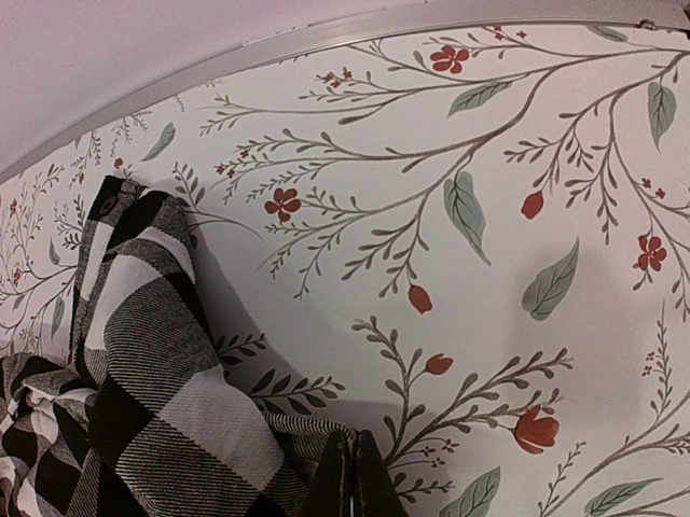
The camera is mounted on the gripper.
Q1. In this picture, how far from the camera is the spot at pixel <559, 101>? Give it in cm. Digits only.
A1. 11.9

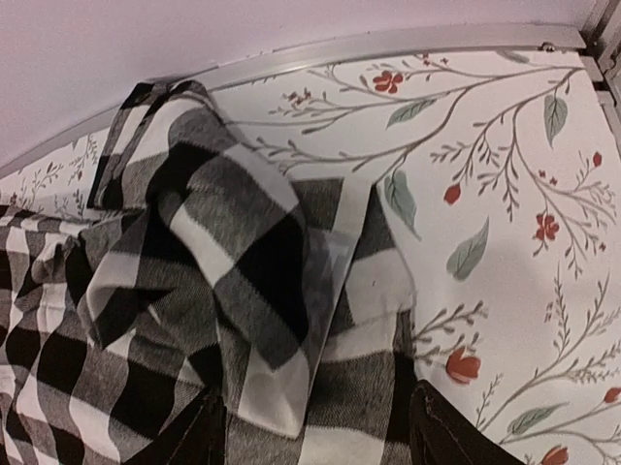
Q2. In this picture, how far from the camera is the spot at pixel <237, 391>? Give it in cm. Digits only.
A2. 10.7

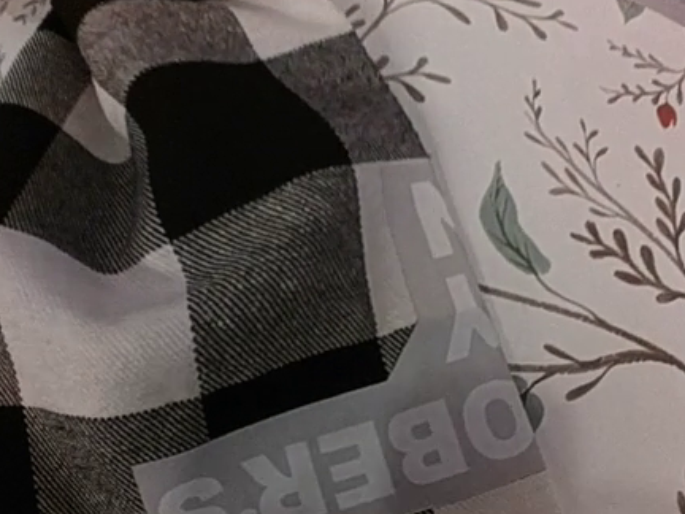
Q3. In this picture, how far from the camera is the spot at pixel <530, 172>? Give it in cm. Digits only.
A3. 12.0

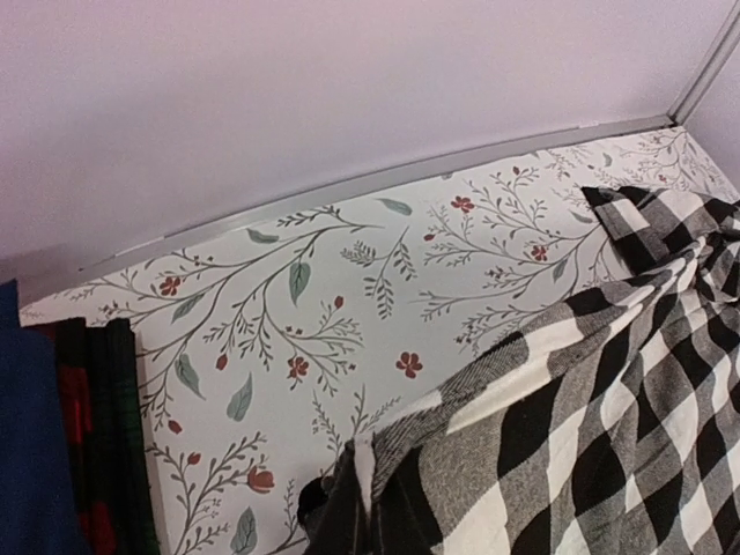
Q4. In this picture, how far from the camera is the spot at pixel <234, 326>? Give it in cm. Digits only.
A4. 24.8

